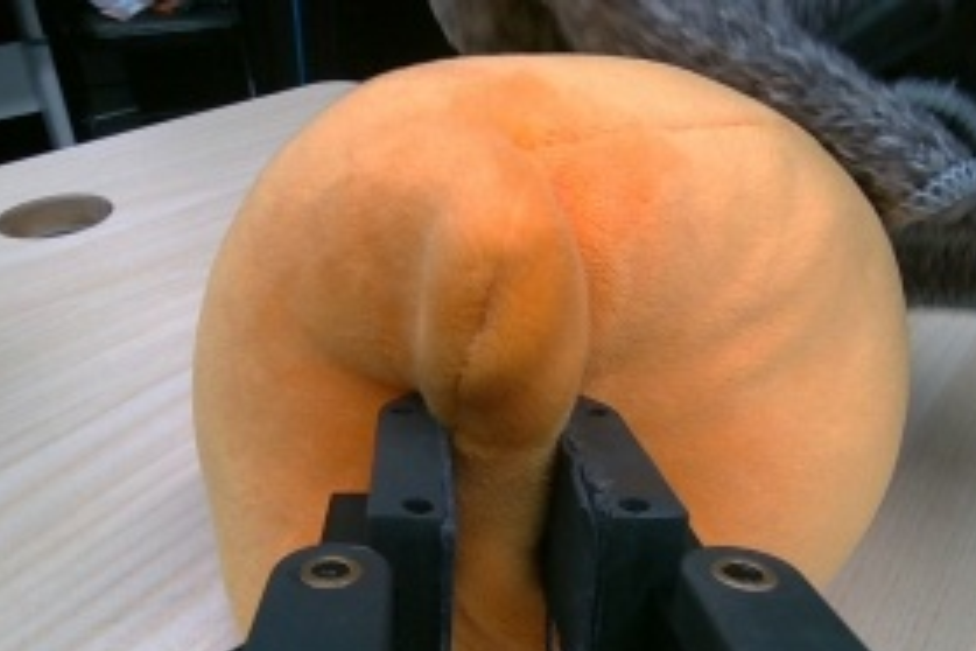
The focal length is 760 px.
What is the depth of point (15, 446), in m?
0.207
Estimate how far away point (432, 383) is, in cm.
9.2
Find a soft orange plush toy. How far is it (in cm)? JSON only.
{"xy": [543, 229], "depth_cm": 8.5}
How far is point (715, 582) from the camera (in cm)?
6.9
